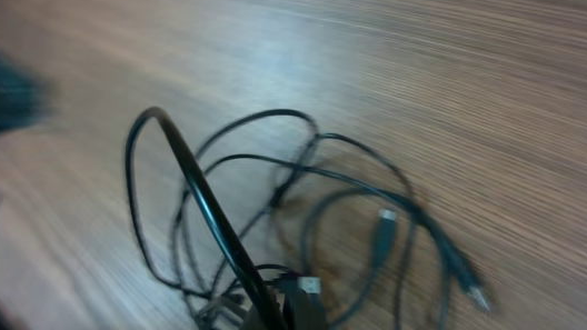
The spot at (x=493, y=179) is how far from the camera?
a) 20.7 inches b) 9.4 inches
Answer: b) 9.4 inches
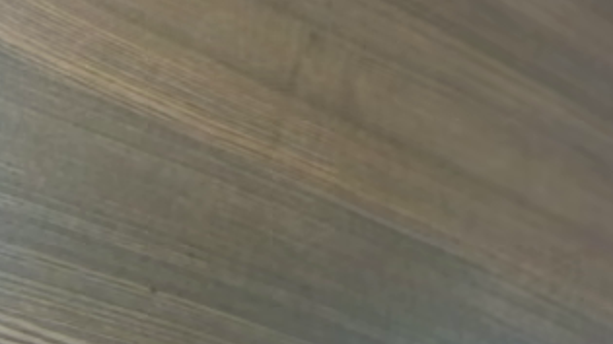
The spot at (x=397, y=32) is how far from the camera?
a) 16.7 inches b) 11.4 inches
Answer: a) 16.7 inches
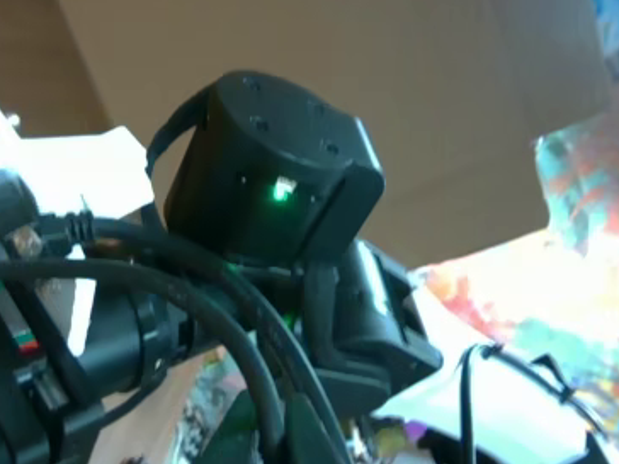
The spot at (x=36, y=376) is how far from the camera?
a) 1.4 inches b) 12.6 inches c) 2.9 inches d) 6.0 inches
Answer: d) 6.0 inches
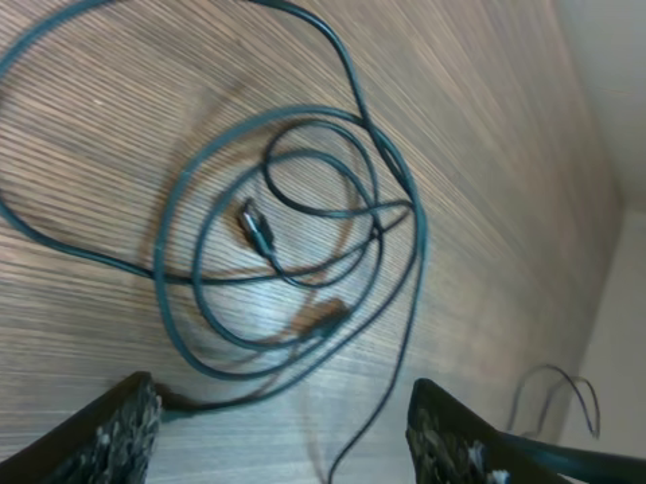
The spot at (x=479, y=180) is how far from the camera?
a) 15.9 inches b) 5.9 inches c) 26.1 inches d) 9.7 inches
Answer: a) 15.9 inches
